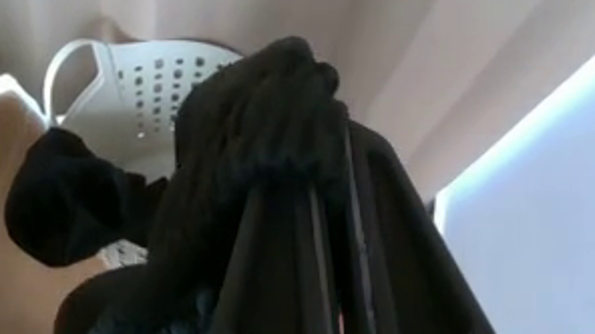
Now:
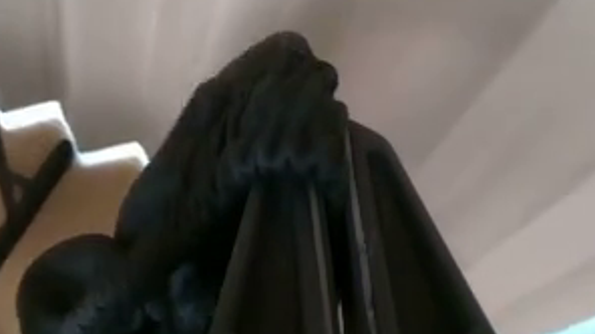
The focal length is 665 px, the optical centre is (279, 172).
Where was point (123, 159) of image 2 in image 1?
[0, 95]
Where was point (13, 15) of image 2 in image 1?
out of view
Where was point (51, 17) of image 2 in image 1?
out of view
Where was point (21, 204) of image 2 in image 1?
out of view
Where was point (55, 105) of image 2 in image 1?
out of view
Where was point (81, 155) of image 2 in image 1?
out of view
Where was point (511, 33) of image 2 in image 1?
out of view
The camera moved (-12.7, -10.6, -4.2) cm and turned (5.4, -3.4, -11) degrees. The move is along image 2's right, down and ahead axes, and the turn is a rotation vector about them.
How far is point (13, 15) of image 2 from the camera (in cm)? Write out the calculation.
In image 1: out of view, so can't triangulate
Depth: about 112.8 cm
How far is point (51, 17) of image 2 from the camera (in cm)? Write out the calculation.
In image 1: out of view, so can't triangulate
Depth: about 115.0 cm
